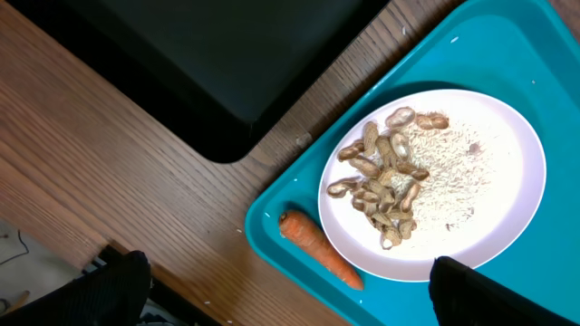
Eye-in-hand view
distance left right from fingers to the plate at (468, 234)? Roughly is fine.
Right 17 cm
how far is the teal serving tray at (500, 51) off the gripper centerline, left or right? Roughly is fine.
Right 16 cm
Point the gripper at the teal serving tray: going by the camera picture, up or down?
Up
For alignment with the white bowl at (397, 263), what lateral step should the arm take? Roughly is fine.
Right 11 cm
After going 7.9 cm forward, am I still short of the teal serving tray? (yes/no)
Yes
